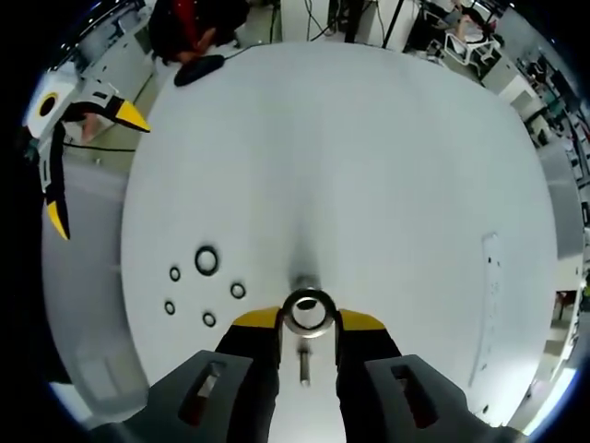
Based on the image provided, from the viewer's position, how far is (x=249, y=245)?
20.6cm

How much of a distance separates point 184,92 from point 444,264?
1.653 feet

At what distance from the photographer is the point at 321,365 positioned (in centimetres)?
18.2

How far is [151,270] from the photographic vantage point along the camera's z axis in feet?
0.659

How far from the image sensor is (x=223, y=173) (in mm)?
222

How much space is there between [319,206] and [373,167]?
0.086m

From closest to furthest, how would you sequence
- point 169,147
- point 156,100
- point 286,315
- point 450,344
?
point 286,315 → point 450,344 → point 169,147 → point 156,100

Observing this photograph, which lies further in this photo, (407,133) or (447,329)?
(407,133)

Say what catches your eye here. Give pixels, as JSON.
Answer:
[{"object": "gripped washer", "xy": [309, 311]}]

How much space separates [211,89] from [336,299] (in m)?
0.369

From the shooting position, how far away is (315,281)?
0.200 meters

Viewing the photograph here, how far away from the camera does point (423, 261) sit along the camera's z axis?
20.2 centimetres

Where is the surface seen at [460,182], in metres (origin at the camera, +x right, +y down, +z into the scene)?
(0.242, -0.066, 0.221)

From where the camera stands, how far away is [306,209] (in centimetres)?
21.3

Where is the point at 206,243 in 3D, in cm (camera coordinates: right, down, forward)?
(-11.0, 2.0, 20.7)

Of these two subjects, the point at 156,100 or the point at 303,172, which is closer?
the point at 303,172

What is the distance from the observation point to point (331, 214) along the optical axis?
8.35 inches

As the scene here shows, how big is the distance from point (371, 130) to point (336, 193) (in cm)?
10.9
